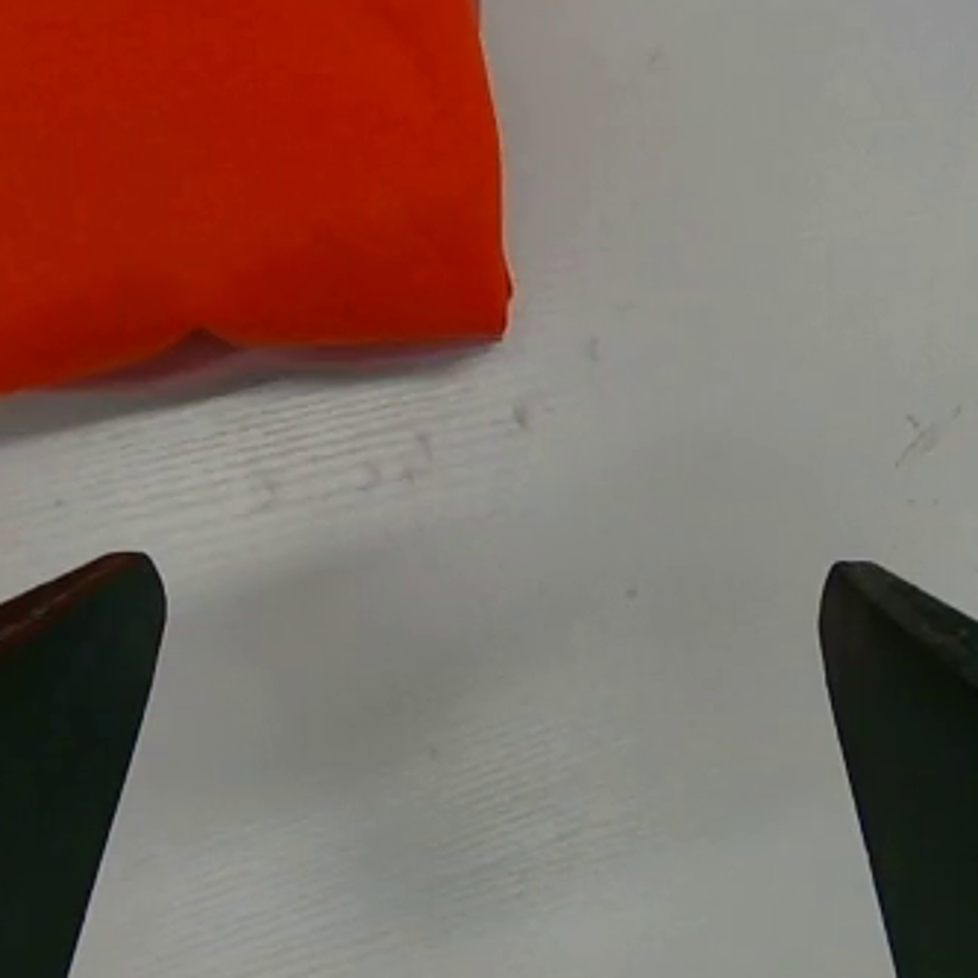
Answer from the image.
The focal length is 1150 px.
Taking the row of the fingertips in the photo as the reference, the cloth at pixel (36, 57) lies above it.
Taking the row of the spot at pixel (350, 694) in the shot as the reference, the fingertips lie above it.
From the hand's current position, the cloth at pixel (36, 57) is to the left.
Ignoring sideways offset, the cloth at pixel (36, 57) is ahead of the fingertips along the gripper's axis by 0.136 m.
